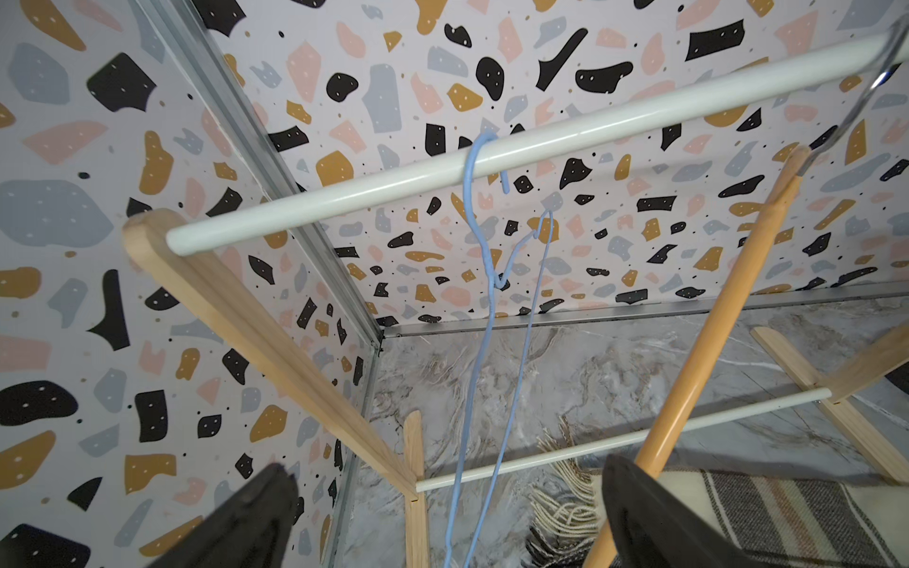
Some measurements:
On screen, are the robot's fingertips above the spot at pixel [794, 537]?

yes

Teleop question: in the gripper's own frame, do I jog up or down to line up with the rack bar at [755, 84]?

up

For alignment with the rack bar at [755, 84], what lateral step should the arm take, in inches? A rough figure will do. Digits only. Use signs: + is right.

+5

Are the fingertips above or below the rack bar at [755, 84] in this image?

below

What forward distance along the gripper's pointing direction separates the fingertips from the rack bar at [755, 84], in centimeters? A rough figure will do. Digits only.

8

